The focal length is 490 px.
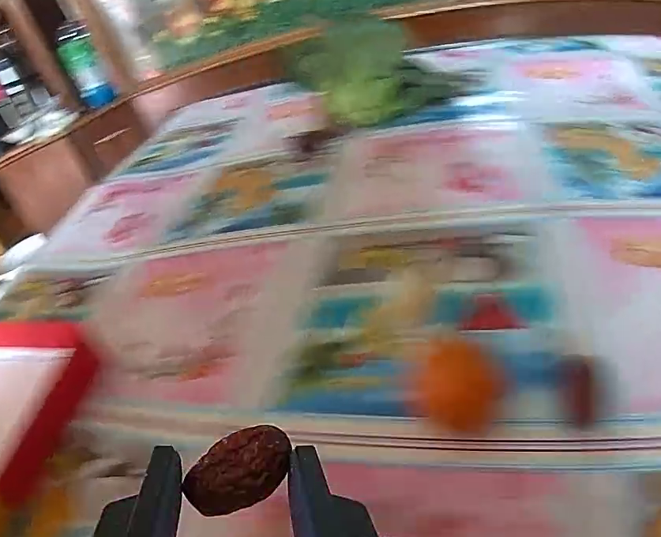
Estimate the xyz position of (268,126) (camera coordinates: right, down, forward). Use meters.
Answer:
(-0.063, -0.156, 0.516)

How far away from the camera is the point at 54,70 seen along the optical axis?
133.1cm

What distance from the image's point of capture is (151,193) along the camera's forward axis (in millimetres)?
460

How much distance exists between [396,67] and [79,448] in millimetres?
383

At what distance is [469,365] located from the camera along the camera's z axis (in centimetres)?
16.2

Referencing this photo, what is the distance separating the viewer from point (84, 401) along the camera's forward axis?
237mm

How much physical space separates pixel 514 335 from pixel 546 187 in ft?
0.426

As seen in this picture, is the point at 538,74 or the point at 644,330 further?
the point at 538,74

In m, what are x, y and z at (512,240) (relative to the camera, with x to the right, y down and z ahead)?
(0.100, -0.017, 0.254)

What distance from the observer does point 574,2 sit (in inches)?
39.07

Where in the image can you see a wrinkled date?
[238, 481]

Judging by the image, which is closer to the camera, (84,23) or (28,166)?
(84,23)

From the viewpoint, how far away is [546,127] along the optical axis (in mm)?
355

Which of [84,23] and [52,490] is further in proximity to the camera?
[84,23]

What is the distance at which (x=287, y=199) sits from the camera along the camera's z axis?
1.186ft

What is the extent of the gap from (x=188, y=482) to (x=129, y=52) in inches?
61.67

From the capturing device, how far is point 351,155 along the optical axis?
1.293 ft

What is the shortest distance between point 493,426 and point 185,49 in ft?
4.759
